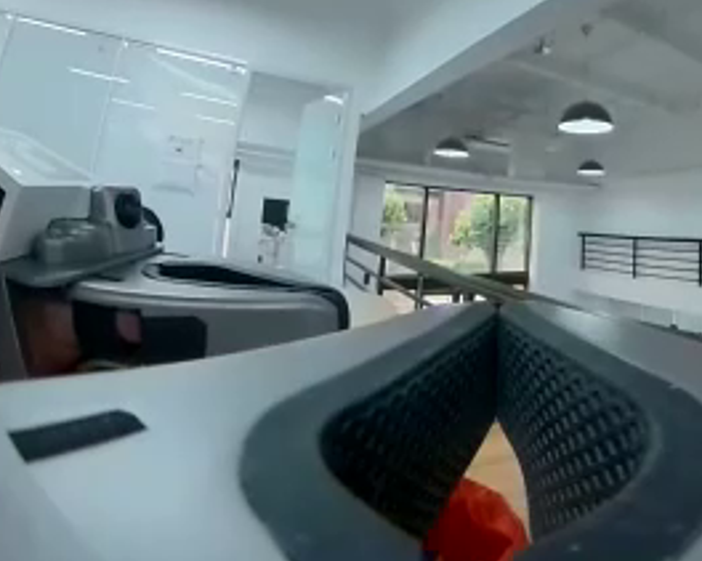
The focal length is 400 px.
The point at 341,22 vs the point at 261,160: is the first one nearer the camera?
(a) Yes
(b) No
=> a
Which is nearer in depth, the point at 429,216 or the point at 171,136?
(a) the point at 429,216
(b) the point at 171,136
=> b
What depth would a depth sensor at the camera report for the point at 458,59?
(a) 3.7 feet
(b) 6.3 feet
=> b
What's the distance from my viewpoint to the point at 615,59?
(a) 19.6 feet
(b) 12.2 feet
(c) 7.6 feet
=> b
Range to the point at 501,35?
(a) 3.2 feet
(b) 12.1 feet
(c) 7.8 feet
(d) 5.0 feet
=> d
